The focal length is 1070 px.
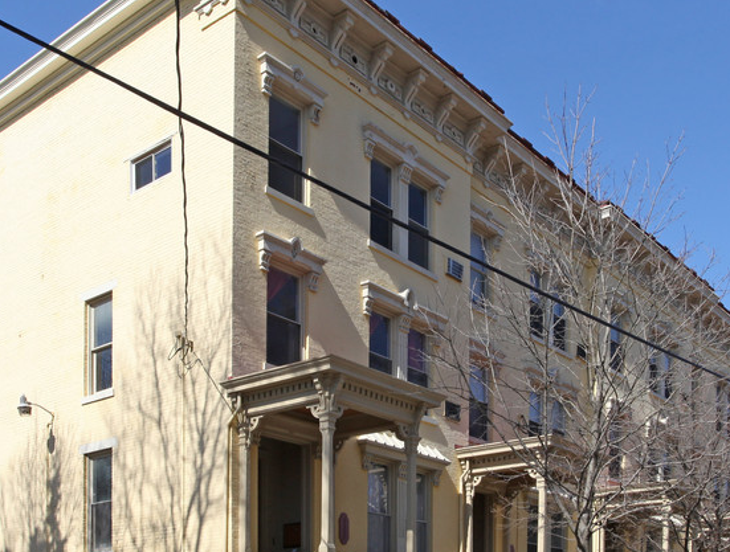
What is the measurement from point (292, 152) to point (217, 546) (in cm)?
759

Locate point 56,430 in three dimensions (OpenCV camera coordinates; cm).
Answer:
(-637, 320, 2193)

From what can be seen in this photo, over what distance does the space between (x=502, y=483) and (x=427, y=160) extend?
7957mm

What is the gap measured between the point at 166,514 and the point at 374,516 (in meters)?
4.58

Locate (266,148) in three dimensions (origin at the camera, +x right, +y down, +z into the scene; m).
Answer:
(-1.83, -2.37, 19.99)

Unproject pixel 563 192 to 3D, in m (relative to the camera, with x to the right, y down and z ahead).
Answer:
(3.57, -1.50, 19.25)

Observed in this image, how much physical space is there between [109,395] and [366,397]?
557 cm

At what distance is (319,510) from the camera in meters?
20.0

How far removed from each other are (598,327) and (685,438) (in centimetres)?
543

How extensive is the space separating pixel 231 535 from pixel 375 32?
35.7 ft

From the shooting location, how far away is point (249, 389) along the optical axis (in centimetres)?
1790

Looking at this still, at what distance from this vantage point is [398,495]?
2190cm

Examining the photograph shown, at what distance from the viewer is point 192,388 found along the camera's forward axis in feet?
62.4

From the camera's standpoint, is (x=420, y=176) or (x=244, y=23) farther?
(x=420, y=176)

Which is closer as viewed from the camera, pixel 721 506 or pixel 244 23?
pixel 244 23

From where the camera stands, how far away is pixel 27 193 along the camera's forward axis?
24.2 meters

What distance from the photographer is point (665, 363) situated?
33.1 meters

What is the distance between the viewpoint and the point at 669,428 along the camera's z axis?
20.2 meters

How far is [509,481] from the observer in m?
25.3

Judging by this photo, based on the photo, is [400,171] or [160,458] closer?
[160,458]

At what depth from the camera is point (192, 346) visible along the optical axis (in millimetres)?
19119
